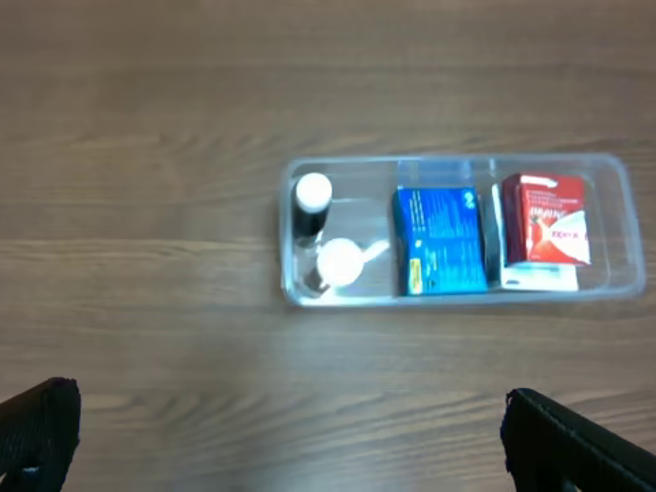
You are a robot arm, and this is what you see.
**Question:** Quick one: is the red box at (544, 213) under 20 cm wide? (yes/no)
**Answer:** Yes

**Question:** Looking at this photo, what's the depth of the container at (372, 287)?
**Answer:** The container at (372, 287) sits about 47.6 cm away.

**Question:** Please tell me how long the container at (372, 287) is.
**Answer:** Estimated 31.9 cm.

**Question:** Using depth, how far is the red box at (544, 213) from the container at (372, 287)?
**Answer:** I'd say 17.9 cm.

